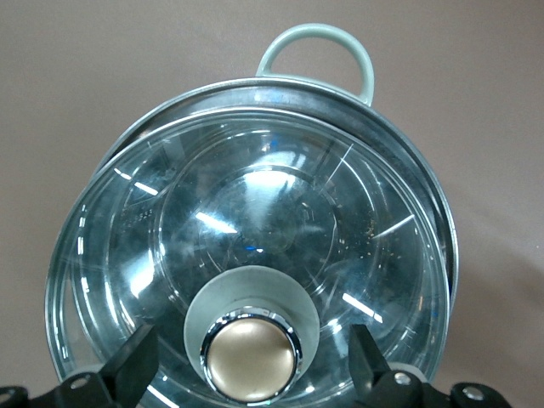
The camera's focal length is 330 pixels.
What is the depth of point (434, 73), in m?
0.306
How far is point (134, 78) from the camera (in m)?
0.309
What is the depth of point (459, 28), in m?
0.298
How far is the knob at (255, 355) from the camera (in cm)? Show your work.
True size ≈ 4.0 cm
Opposite edges: (210, 383), (289, 336)
Size in the image = √((289 - 210)² + (383 - 336)²) = 92 px
Distance from the camera = focal length × true size / size in the image = 330 × 4.0 / 92 = 14.3 cm
